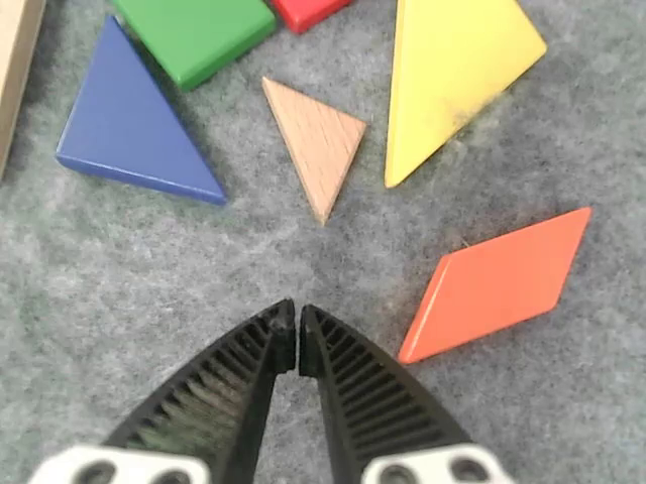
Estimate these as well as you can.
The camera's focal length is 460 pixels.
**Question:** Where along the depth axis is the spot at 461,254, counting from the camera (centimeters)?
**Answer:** 13.0 centimeters

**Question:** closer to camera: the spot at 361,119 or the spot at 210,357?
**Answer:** the spot at 210,357

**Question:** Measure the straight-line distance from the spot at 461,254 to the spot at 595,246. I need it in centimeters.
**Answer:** 4.8 centimeters

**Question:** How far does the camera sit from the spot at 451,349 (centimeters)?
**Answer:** 13.8 centimeters

